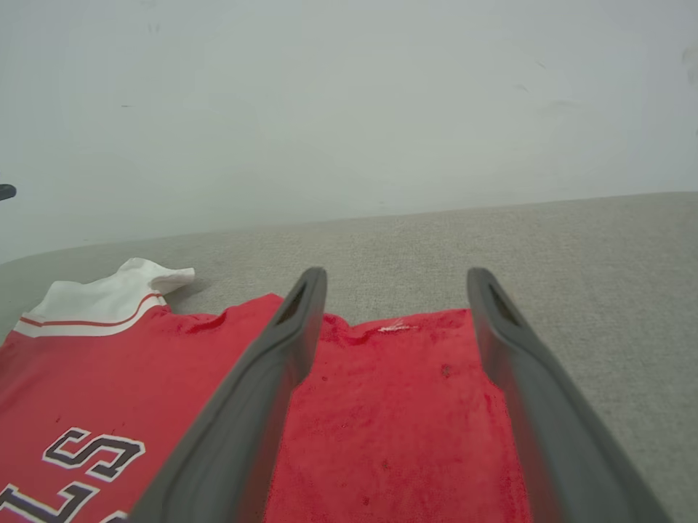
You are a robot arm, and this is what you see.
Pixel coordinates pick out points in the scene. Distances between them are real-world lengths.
What is the direct line distance between point (686, 110) and point (527, 250)? -> ~365 millimeters
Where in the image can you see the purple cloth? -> not found
Find a wall and give the pixel. -> (366, 110)
